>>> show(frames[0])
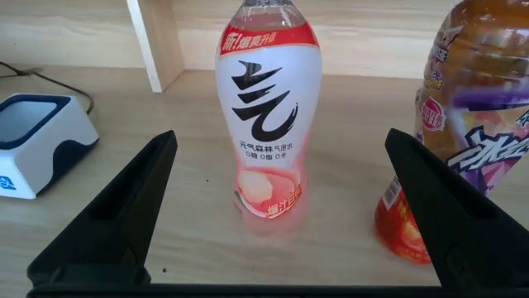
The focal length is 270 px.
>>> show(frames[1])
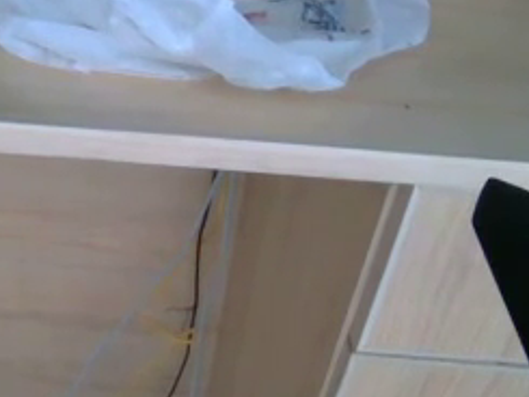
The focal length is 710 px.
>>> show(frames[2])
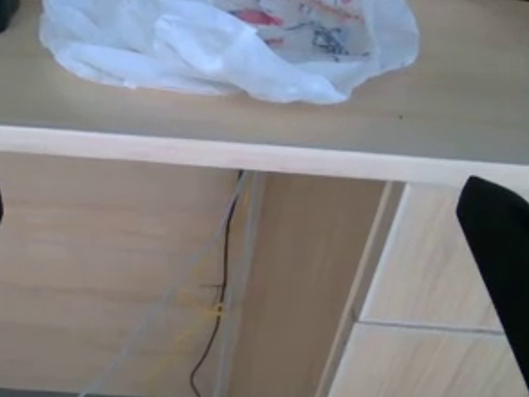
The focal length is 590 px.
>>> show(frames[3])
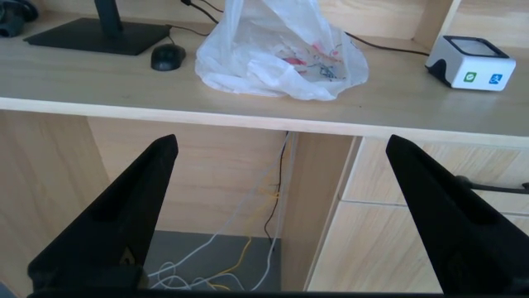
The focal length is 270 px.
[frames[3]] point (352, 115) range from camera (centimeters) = 38.9
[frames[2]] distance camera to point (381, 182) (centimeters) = 42.4
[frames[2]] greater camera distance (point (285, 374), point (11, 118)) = point (285, 374)
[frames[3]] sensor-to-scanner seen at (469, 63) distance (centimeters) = 47.4
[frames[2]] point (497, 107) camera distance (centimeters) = 46.8
